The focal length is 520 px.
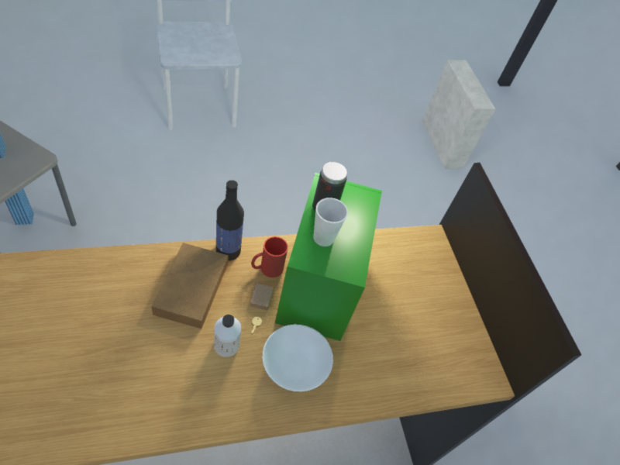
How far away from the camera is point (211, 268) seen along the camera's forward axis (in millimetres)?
1484

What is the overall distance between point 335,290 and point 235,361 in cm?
34.7

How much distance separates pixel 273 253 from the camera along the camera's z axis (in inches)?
61.86

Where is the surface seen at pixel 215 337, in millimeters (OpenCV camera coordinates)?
(-240, 268, 1322)

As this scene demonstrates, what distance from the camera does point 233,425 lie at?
1.277m

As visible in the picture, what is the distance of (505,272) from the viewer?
1449 mm

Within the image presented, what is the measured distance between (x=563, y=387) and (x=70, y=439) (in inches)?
86.45

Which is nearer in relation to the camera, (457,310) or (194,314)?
(194,314)

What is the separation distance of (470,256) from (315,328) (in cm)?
55.6

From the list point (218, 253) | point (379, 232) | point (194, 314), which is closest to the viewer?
point (194, 314)

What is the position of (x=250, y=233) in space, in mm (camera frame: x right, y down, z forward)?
(-313, 6, 2740)

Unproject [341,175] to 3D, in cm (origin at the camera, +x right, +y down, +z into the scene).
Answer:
(7.6, -13.7, 124.9)

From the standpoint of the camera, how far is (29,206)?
253.9cm

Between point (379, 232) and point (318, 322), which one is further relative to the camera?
point (379, 232)

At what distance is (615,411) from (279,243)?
1960 mm

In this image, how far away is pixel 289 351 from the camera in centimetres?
141.4

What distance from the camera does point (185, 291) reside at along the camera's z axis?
56.19 inches

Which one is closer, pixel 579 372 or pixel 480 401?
pixel 480 401

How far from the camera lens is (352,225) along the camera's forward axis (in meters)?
1.343

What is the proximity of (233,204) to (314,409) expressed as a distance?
575mm

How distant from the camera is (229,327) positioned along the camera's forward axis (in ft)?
4.228

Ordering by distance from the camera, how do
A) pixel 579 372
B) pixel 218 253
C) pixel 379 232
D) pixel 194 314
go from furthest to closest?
pixel 579 372 > pixel 379 232 > pixel 218 253 > pixel 194 314

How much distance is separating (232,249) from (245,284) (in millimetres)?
112
